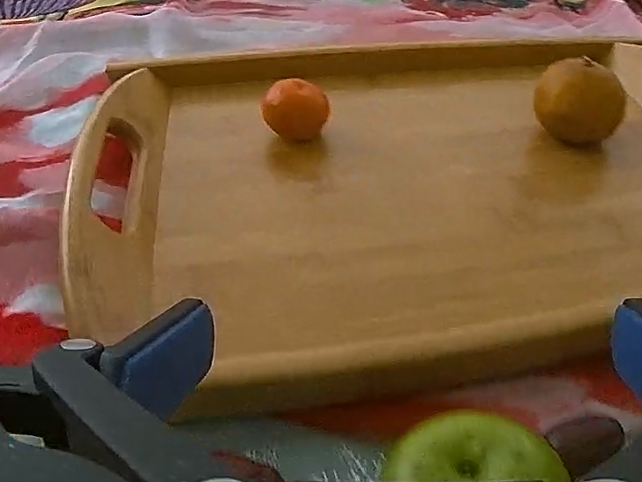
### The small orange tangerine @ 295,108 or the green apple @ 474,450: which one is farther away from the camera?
The small orange tangerine is the more distant one.

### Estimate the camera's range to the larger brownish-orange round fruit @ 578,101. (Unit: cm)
34.2 cm from the camera.

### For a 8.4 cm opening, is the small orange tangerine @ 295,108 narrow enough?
yes

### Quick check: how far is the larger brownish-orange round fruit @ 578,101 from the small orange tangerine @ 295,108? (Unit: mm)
Estimated: 147 mm.

